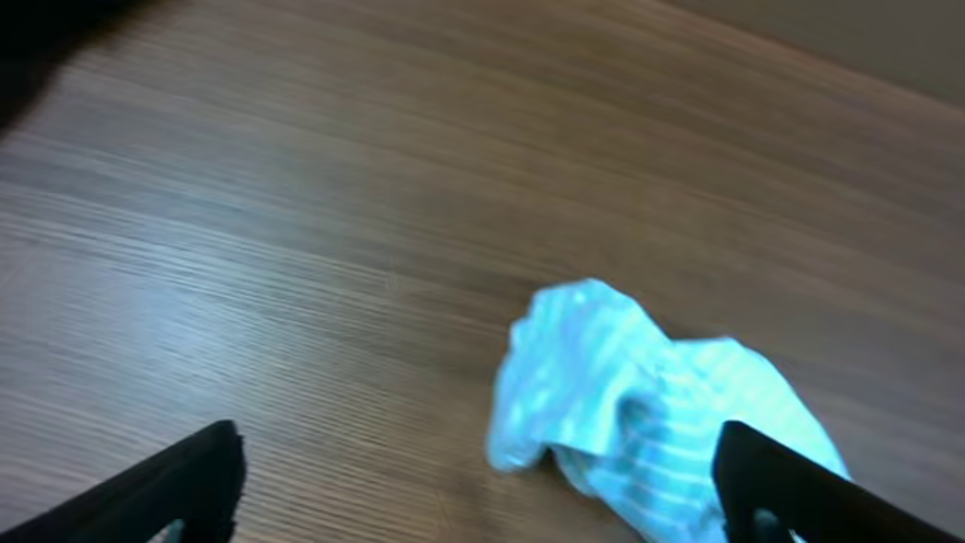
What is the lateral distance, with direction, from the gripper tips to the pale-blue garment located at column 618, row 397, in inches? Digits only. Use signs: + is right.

2.0

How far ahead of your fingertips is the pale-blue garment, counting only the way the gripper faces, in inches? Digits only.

2.8

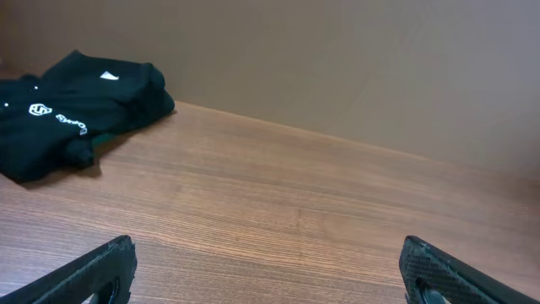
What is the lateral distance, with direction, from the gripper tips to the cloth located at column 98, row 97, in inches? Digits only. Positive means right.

-10.6

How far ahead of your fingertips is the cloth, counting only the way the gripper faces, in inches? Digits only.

13.6

